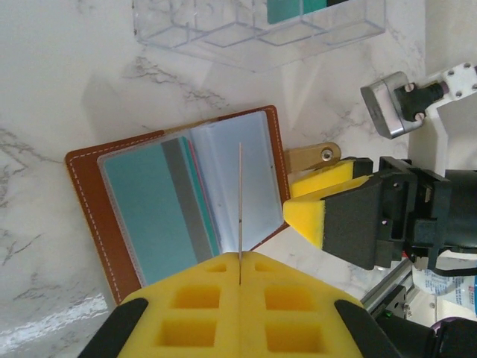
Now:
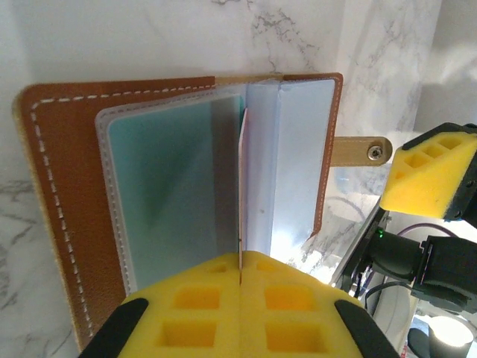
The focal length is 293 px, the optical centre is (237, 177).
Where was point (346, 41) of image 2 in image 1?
[287, 117]
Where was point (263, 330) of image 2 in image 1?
on the gripper
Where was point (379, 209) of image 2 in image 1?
[389, 293]
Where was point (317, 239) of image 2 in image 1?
hidden
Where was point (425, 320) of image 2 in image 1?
out of view
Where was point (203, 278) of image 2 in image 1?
on the gripper
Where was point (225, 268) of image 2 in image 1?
on the gripper
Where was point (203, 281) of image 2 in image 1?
on the gripper
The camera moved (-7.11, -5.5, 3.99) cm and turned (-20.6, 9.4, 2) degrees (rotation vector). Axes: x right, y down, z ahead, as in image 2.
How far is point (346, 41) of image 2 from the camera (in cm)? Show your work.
Match in image 1: (287, 117)
Lens distortion: small
With the camera's turn undone = (287, 117) rotated by (20.6, -9.4, -2) degrees = (237, -7)
Shift in x = 237 − 346 = -109 px
Pixels from centre = 237 − 237 = 0 px
Depth = (focal length × move right − pixels from centre × move ahead) / shift = (293 × (-7.11) − 0 × 3.99) / (-109) = (-2083.23 − 0) / (-109) = -2083.23 / (-109) = 19.1 cm
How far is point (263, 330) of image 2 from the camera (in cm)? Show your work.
Match in image 1: it moves with the camera, so can't triangulate
Depth ≈ 5.5 cm
